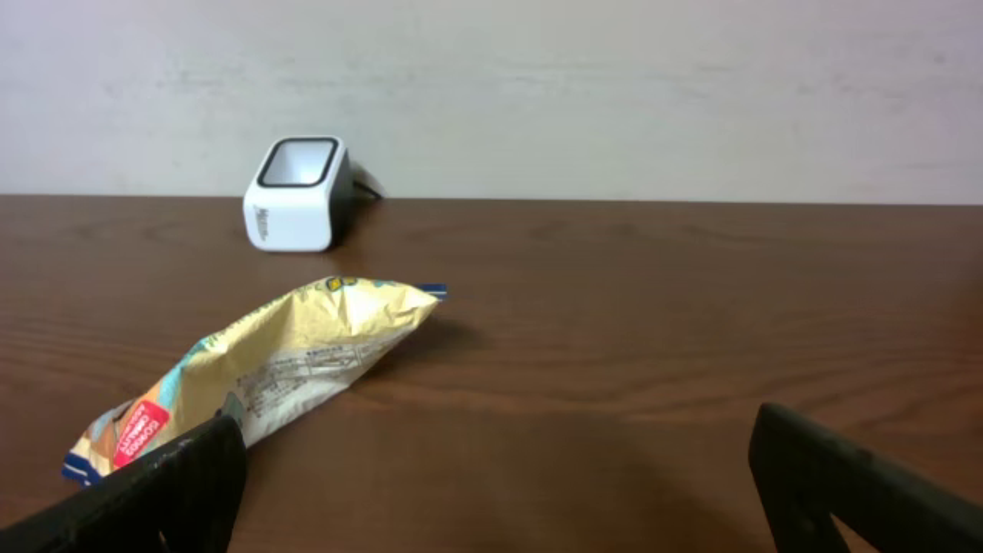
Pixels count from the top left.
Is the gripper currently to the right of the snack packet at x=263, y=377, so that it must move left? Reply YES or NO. YES
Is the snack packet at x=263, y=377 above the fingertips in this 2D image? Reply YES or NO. YES
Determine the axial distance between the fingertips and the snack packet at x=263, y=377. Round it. 6 inches
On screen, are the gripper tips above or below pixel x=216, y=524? above
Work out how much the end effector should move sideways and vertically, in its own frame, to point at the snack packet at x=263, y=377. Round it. left 5 inches; down 4 inches
